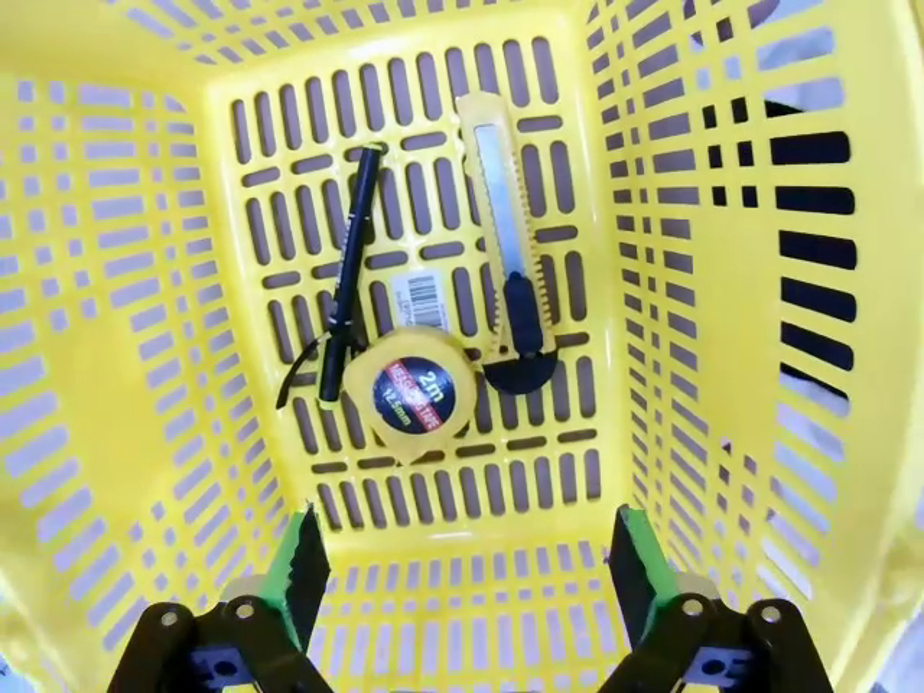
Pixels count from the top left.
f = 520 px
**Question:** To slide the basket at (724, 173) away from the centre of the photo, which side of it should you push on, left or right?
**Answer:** left

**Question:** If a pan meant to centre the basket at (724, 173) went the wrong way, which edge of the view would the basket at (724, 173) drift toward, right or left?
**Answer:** right

